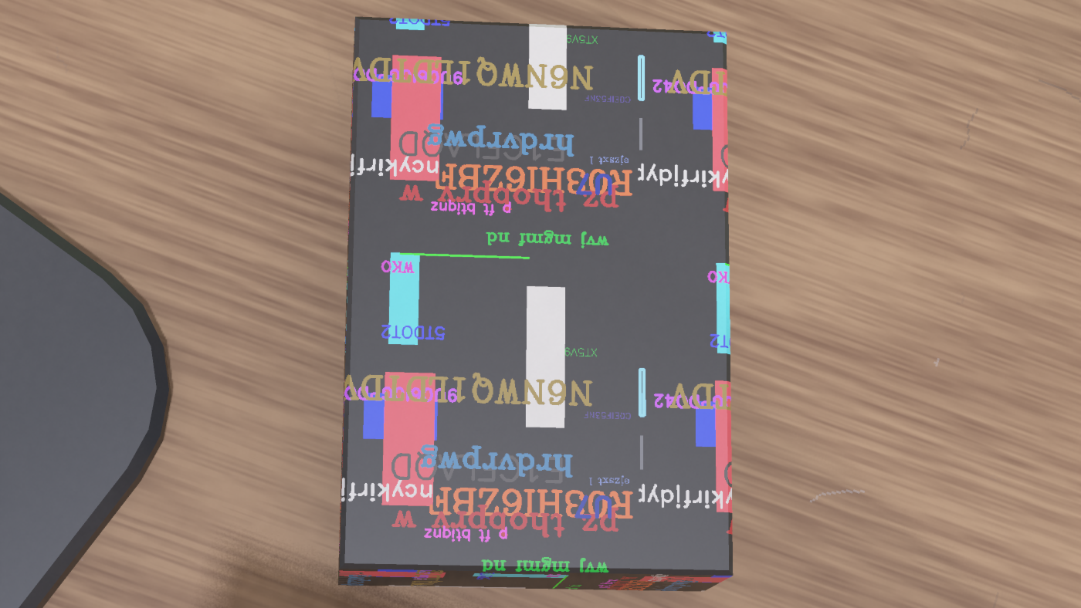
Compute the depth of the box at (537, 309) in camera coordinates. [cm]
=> 36.1 centimeters
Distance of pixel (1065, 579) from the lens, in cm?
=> 39.0 centimeters
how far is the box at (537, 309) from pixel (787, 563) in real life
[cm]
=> 6.8 centimeters
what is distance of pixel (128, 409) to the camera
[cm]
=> 37.0 centimeters
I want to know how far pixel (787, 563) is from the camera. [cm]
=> 38.6 centimeters
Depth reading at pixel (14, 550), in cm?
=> 36.3 centimeters
